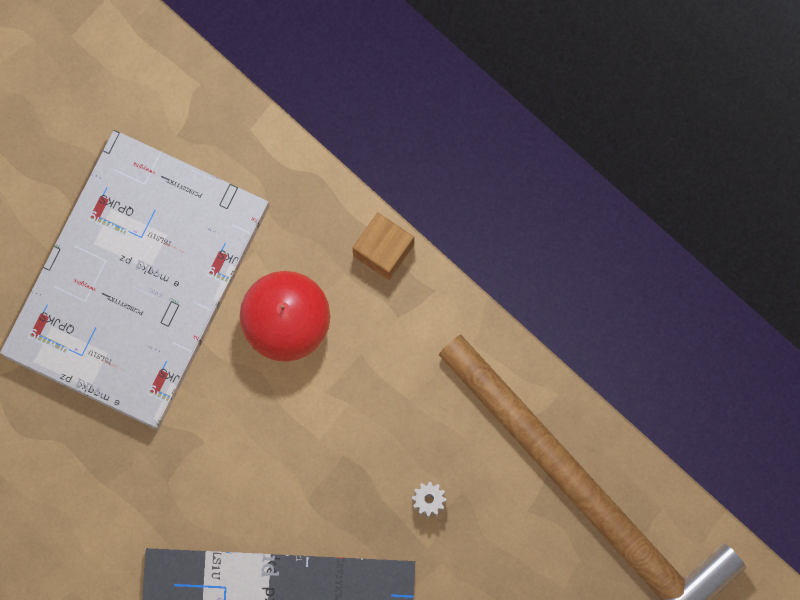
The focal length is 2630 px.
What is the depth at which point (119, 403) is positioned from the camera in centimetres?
211.0

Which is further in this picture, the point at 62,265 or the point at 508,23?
the point at 508,23

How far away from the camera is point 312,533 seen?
6.922 feet

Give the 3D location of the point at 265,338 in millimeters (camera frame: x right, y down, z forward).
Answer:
(-106, 30, 2081)

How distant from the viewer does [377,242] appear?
6.945 ft

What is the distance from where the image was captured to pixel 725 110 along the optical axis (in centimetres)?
254.5

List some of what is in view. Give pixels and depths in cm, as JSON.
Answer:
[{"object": "gear", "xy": [429, 493], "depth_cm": 209.6}]

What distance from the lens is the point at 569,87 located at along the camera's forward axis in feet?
9.554

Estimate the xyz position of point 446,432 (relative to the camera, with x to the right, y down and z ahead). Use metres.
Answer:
(0.038, 0.107, 2.124)

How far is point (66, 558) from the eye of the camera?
210.7 cm

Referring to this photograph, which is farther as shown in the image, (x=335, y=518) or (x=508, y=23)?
(x=508, y=23)

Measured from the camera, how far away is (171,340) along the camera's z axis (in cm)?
212.0

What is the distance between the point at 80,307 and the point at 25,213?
98 millimetres

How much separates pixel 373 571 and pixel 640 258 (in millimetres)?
1087

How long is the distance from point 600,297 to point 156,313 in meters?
1.063

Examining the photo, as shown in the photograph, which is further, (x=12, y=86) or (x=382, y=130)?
(x=382, y=130)

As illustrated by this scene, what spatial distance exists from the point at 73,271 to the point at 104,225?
4.5 cm

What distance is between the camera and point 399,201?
10.226ft
